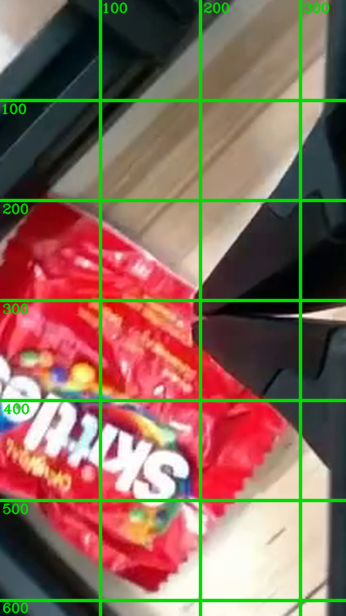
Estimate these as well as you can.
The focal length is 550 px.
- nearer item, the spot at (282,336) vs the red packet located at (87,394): The spot at (282,336)
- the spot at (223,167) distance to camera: 14.3 centimeters
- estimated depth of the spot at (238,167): 14.3 centimeters
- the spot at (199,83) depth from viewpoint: 14.3 centimeters
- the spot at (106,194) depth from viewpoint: 14.1 centimeters
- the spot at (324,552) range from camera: 14.0 centimeters
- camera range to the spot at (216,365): 13.6 centimeters
